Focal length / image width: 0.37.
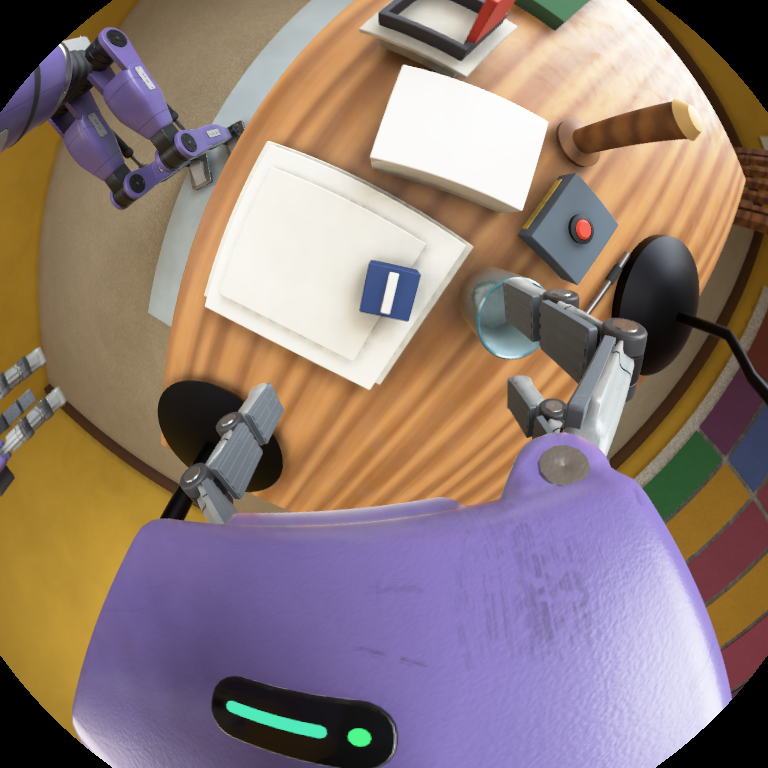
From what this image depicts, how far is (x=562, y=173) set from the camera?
0.24 meters

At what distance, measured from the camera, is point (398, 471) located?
19.77 inches

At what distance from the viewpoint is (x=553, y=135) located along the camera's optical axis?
0.708 feet

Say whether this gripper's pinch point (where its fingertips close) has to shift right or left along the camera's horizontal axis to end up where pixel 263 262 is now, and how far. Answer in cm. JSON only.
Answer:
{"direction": "left", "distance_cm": 14.2}

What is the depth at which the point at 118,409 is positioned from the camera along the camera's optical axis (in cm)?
143.2

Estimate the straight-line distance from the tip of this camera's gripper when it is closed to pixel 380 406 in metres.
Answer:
0.28

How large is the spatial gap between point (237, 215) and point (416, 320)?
0.26m

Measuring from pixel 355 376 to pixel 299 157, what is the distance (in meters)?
0.28

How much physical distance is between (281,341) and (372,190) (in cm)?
21.6

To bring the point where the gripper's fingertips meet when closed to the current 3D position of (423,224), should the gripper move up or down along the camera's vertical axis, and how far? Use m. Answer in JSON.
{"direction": "up", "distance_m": 0.170}

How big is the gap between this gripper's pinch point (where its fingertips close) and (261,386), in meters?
0.07

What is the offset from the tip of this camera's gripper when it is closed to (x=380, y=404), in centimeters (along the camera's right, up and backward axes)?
(-0.7, -3.6, -27.9)

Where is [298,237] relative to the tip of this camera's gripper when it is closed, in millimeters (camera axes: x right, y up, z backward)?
(-97, 157, -129)

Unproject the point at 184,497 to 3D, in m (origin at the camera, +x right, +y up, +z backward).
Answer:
(-0.307, -0.175, -0.336)

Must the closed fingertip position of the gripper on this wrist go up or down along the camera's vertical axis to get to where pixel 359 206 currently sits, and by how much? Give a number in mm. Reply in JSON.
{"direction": "up", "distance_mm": 184}

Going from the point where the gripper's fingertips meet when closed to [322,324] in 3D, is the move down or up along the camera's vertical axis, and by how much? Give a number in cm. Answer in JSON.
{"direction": "up", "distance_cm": 6.6}

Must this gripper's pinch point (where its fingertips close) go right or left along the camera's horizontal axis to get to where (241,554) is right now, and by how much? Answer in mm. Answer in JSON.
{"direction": "left", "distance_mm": 21}

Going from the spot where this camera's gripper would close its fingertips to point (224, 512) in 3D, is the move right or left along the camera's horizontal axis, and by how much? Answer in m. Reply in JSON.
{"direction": "left", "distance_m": 0.052}

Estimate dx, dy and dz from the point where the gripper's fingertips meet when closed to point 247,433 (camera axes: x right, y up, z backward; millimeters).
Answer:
(-65, -28, 28)

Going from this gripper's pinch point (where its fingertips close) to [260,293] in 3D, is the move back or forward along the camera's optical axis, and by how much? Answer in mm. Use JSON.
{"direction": "forward", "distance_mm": 162}
